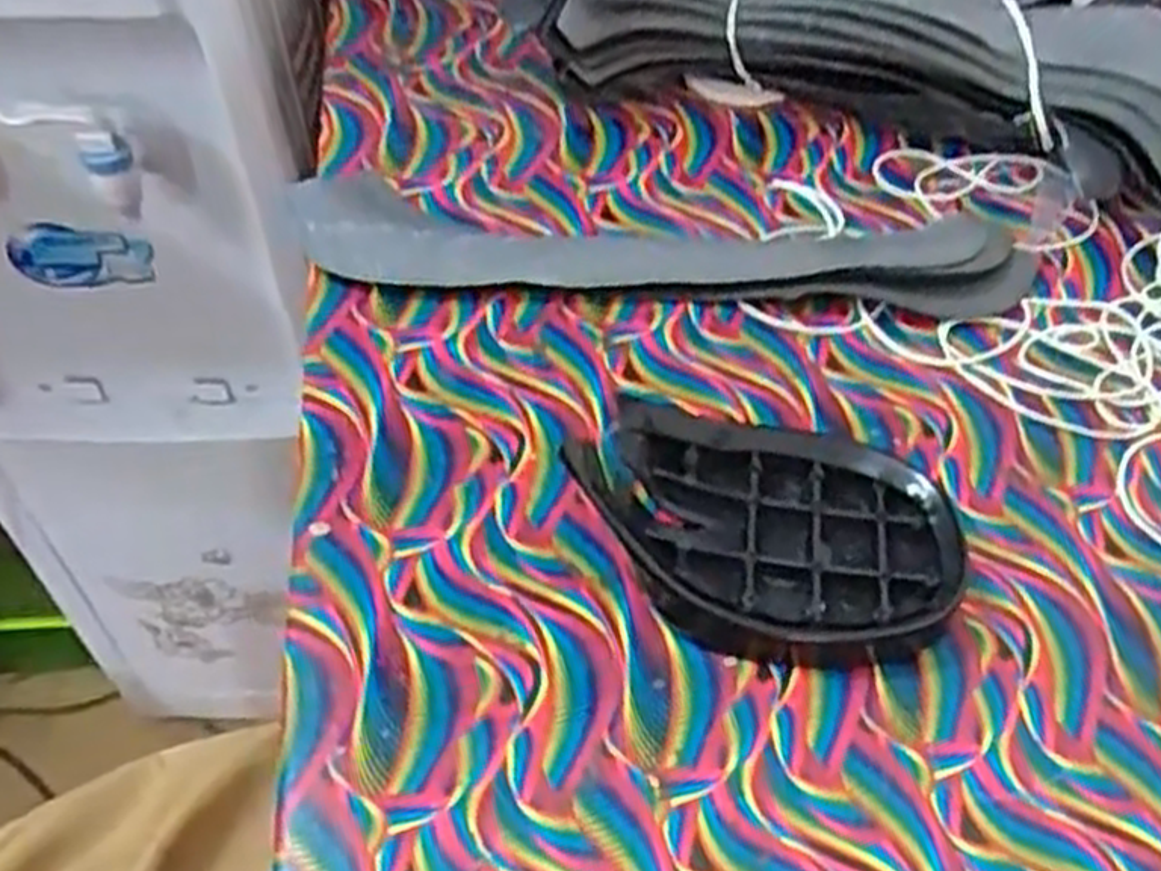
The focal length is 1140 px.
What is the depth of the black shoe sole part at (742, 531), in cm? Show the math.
Endpoints: (569, 470), (966, 551)
Real span ≈ 13.8 cm
Span in pixels = √((966 − 569)² + (551 − 470)²) = 405 px
Distance from the camera = focal length × real span ÷ span in pixels = 1140 × 13.8 ÷ 405 = 38.8 cm
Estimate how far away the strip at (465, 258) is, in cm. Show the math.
Endpoints: (300, 230), (1037, 272)
Real span ≈ 31.8 cm
Span in pixels = √((1037 − 300)² + (272 − 230)²) = 738 px
Distance from the camera = focal length × real span ÷ span in pixels = 1140 × 31.8 ÷ 738 = 49.1 cm
